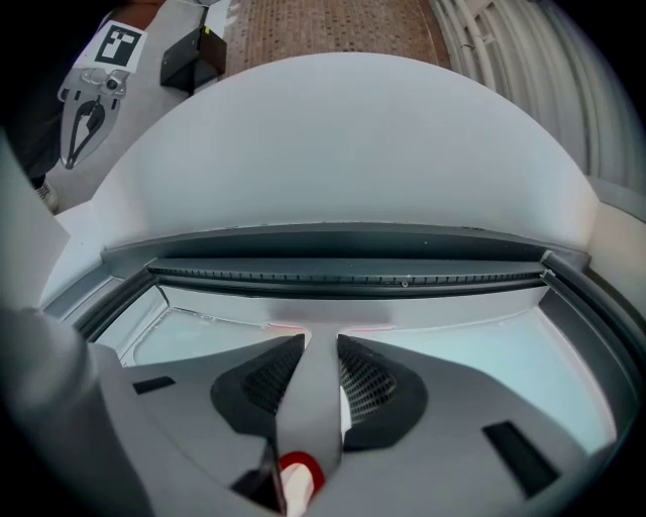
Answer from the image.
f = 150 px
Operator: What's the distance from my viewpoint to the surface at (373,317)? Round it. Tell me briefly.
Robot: 17 cm or so.
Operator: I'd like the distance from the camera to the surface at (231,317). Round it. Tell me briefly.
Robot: 20 cm.
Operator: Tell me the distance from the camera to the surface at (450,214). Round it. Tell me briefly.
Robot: The camera is 19 cm from the surface at (450,214).
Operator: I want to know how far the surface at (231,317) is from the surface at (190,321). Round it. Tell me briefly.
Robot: My estimate is 9 cm.
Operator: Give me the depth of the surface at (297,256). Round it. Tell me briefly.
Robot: Estimated at 20 cm.
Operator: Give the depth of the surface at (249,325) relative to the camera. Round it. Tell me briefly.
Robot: It's 20 cm away.
